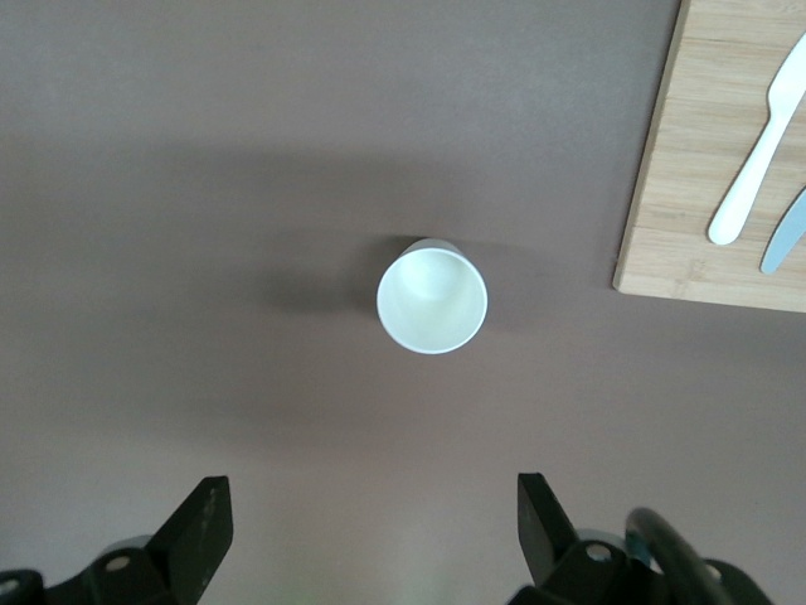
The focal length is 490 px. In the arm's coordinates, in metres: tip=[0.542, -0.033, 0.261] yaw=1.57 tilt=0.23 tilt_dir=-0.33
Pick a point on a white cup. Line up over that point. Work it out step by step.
White cup: pixel (432, 290)
Where the gripper would land: (412, 276)
Gap right in the image ≈ 0.017 m
Gap up in the image ≈ -0.011 m
Image right, in the arm's axes = (cos(yaw), sin(yaw)) = (cos(1.57), sin(1.57)) = (0.001, 1.000)
Image up, in the arm's axes = (-sin(yaw), cos(yaw)) = (-1.000, 0.001)
Move = gap right × image right + gap up × image up = 0.017 × (0.001, 1.000) + (-0.011) × (-1.000, 0.001) = (0.011, 0.017) m
Goal = tip + move = (0.542, -0.033) + (0.011, 0.017) = (0.553, -0.016) m
Distance to move = √(0.011² + 0.017²) = 0.02025 m
Lined up already (within 0.02 m)? 0.02025 ≥ 0.02, so no
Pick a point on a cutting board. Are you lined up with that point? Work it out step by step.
Cutting board: pixel (732, 44)
Where the gripper would land: (412, 276)
Gap right in the image ≈ 0.224 m
Gap up in the image ≈ 0.168 m
Image right, in the arm's axes = (cos(yaw), sin(yaw)) = (cos(1.57), sin(1.57)) = (0.001, 1.000)
Image up, in the arm's axes = (-sin(yaw), cos(yaw)) = (-1.000, 0.001)
Move = gap right × image right + gap up × image up = 0.224 × (0.001, 1.000) + 0.168 × (-1.000, 0.001) = (-0.168, 0.224) m
Goal = tip + move = (0.542, -0.033) + (-0.168, 0.224) = (0.374, 0.191) m
Distance to move = √((-0.168)² + 0.224²) = 0.280 m
Lined up (within 0.02 m)? 0.280 ≥ 0.02, so no
